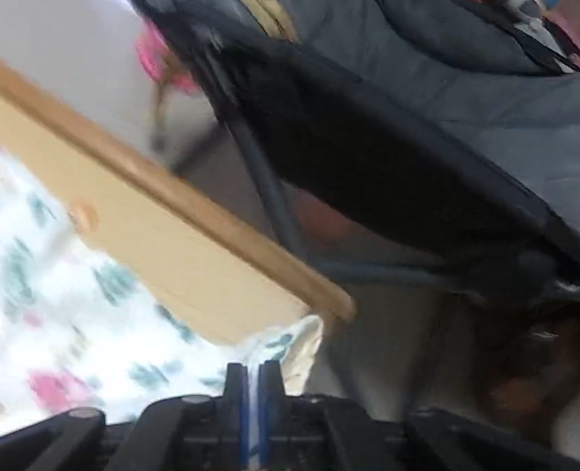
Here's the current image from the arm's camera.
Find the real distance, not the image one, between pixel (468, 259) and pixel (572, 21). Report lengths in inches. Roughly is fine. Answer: 82 inches.
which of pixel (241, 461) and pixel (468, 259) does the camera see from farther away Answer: Pixel (468, 259).
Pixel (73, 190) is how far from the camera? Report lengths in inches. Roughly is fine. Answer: 10 inches.
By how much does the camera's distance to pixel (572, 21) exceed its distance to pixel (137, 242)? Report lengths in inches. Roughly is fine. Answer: 65 inches.
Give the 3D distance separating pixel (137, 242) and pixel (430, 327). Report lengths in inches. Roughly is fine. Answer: 31 inches.
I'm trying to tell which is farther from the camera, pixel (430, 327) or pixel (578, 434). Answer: Pixel (430, 327).
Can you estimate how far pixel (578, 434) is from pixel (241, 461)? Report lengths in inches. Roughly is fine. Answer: 32 inches.
